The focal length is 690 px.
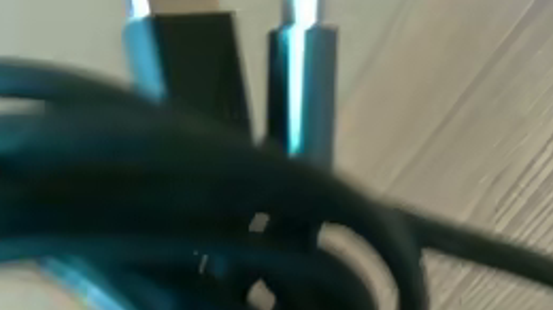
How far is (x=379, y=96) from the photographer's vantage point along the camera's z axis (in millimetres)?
723

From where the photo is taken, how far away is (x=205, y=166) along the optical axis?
0.073m

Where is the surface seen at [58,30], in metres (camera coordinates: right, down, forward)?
(-0.217, -0.122, 0.708)

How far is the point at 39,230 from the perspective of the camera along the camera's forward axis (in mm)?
69

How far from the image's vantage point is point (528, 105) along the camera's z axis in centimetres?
49.5

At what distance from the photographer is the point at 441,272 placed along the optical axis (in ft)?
1.851

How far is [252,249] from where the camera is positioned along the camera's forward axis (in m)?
0.075

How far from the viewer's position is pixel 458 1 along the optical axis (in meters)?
0.607

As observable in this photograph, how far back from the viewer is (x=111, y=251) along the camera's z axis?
2.78 inches

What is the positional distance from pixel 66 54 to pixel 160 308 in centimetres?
70.2

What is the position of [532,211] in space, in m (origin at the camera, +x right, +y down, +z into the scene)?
(0.176, 0.039, 0.470)

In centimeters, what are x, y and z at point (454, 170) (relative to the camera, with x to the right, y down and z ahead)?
(14.7, 1.4, 57.0)

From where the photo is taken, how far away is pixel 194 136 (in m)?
0.073
